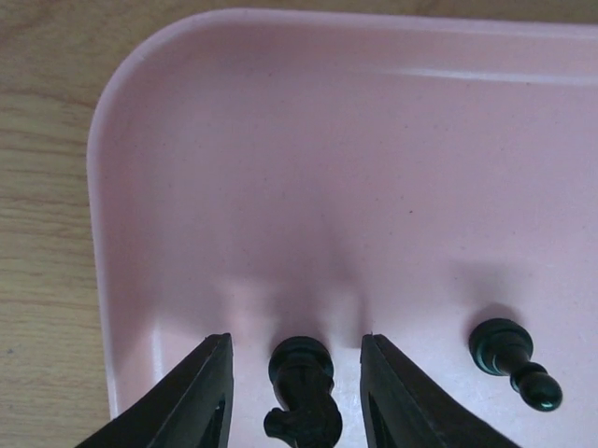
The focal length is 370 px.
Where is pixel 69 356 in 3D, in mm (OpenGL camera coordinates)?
(-68, -39, -109)

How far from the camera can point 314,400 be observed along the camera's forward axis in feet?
0.272

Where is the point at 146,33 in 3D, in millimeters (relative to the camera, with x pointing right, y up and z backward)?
(-36, 46, -86)

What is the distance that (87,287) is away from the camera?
103mm

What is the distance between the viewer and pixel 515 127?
0.086 meters

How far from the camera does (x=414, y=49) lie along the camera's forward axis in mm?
79

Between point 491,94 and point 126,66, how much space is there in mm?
81

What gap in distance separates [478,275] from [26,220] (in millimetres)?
123

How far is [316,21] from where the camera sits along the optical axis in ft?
0.240

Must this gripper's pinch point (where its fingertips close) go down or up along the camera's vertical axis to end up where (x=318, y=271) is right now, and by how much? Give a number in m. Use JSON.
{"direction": "up", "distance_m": 0.022}

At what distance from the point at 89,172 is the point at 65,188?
0.022 meters

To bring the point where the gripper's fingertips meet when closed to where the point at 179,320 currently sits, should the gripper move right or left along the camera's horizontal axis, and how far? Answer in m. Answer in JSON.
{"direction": "left", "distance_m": 0.033}

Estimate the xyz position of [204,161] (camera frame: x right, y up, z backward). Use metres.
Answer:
(-0.023, 0.016, -0.091)

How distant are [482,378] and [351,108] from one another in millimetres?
83

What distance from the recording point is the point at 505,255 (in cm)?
9.4

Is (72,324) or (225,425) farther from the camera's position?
(72,324)

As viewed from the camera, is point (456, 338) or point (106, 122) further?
point (456, 338)

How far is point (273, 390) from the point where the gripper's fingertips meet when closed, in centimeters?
1.9

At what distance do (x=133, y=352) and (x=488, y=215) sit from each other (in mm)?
100

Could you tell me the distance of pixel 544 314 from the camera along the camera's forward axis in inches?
3.84

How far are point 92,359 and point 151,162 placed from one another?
0.064 metres

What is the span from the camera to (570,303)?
97mm

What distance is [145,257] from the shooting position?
9.5 centimetres

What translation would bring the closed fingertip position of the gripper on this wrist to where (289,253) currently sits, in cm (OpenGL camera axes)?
(-0.2, 2.7, -0.1)
